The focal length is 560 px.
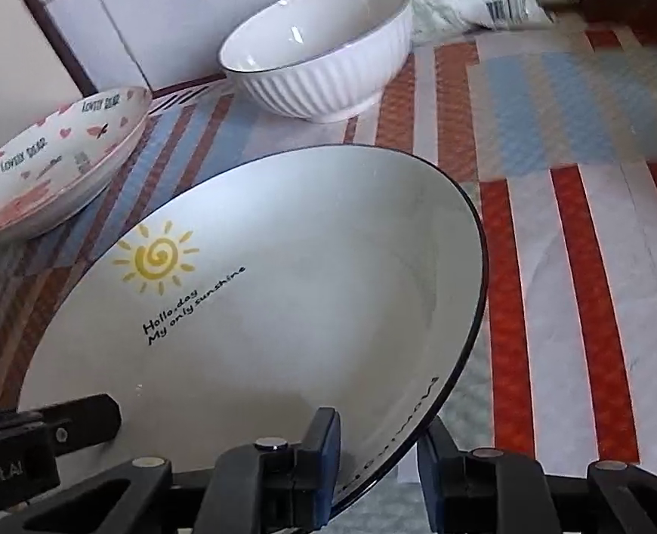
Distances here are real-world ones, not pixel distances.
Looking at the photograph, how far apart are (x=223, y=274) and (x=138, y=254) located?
1.66 inches

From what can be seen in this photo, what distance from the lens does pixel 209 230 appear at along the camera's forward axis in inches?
9.28

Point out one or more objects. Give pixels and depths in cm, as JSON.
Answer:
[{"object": "table", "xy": [649, 305], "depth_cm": 18.1}]

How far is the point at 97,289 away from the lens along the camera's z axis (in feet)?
0.747

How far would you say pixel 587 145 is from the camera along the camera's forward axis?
246 mm

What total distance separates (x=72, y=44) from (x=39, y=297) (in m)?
0.251

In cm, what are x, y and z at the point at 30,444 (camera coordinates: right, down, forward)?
(-8.3, 4.7, 13.4)

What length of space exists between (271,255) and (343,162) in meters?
0.046

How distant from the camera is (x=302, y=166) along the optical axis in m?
0.225

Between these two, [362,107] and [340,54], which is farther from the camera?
[362,107]

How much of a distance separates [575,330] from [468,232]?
6.5 centimetres

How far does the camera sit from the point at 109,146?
0.409m

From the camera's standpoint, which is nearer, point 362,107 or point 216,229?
point 216,229

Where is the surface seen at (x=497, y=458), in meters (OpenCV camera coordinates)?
(0.029, 0.033, 0.091)

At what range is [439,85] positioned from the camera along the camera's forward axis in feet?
1.045

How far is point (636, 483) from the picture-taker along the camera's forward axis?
7.5cm

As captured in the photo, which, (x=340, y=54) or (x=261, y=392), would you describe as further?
(x=340, y=54)

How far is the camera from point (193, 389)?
0.648ft
